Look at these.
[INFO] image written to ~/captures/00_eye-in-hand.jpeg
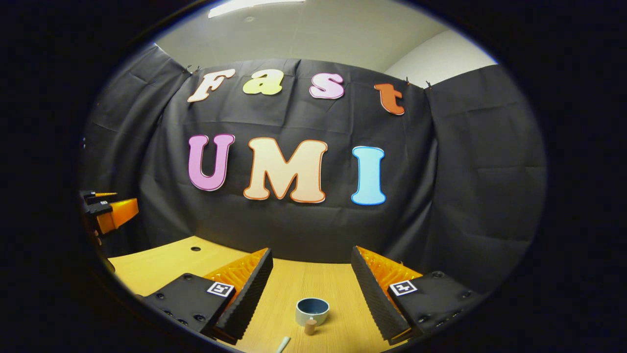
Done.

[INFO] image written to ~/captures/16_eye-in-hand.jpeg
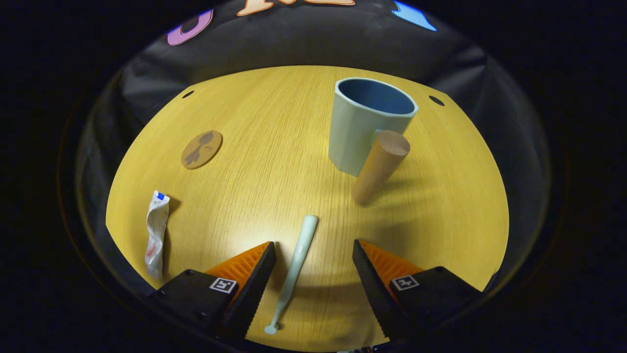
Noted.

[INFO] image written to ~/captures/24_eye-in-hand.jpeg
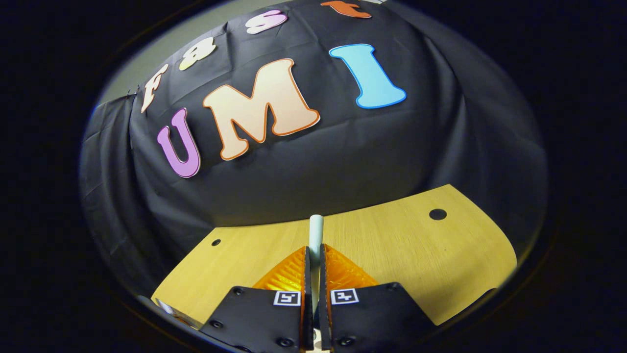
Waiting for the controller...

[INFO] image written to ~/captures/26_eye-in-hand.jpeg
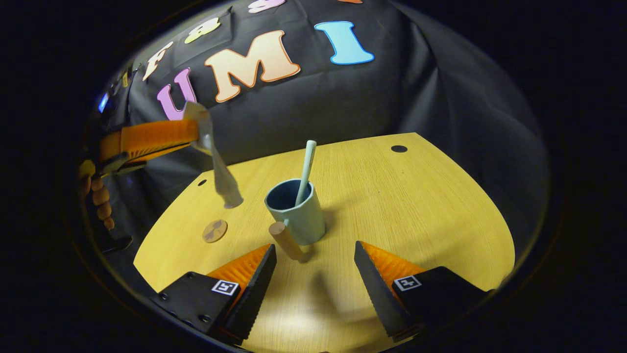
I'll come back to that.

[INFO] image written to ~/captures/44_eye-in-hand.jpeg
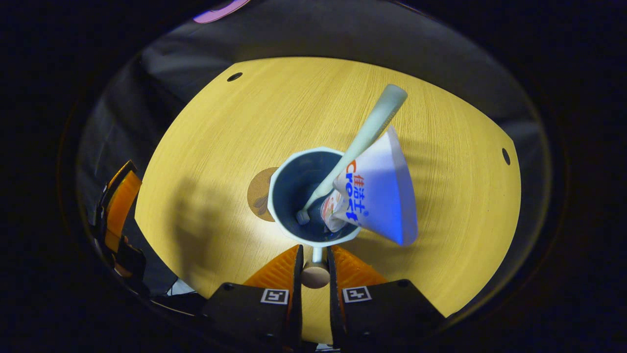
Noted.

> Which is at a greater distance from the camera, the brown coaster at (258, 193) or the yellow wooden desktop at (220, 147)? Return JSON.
{"answer": "yellow wooden desktop"}
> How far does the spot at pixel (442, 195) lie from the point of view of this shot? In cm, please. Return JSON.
{"answer_cm": 19.0}
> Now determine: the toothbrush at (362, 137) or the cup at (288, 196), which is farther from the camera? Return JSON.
{"answer": "cup"}
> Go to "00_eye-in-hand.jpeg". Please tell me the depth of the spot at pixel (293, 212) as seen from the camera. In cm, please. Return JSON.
{"answer_cm": 66.3}
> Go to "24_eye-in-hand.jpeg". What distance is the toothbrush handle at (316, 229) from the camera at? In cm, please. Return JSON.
{"answer_cm": 14.4}
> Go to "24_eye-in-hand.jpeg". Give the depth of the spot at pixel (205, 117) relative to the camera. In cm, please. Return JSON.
{"answer_cm": 42.1}
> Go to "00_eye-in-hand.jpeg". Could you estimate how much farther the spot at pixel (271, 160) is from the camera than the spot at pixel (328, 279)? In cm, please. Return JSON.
{"answer_cm": 17.3}
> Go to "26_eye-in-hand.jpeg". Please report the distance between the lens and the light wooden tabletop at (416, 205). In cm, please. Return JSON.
{"answer_cm": 24.4}
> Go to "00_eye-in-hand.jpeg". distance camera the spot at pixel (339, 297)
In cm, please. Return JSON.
{"answer_cm": 38.2}
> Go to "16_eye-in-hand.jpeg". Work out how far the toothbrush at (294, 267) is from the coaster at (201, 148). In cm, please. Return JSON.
{"answer_cm": 22.9}
